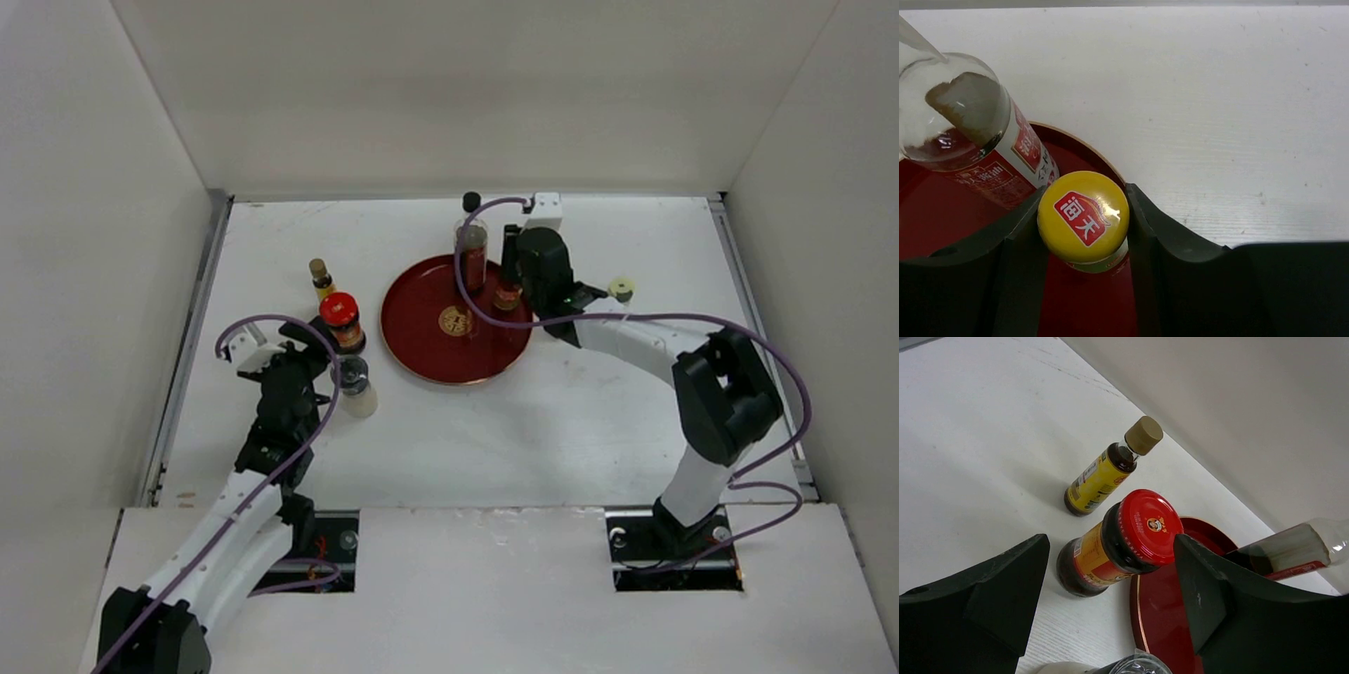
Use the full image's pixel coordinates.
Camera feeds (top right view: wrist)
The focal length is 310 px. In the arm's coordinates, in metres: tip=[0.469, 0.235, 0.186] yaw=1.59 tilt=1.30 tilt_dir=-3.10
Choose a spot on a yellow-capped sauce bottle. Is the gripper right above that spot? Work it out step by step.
Yellow-capped sauce bottle: at (1083, 217)
Going straight down, the gripper lands at: (1089, 191)
Offset right in the picture ~ 0.004 m
Offset up in the picture ~ -0.021 m
Picture right, in the arm's axes = (cos(yaw), sin(yaw)) = (cos(1.59), sin(1.59)) = (-0.019, 1.000)
Picture up, in the arm's axes = (-sin(yaw), cos(yaw)) = (-1.000, -0.019)
Move = offset right * picture right + offset up * picture up = 0.004 * (-0.019, 1.000) + (-0.021) * (-1.000, -0.019) = (0.021, 0.004) m
New position = tip + move = (0.469, 0.235) + (0.021, 0.004) = (0.490, 0.239) m
Distance to move = sqrt(0.021**2 + 0.004**2) = 0.021 m
Lined up (within 0.02 m)? 0.021 >= 0.02, so no
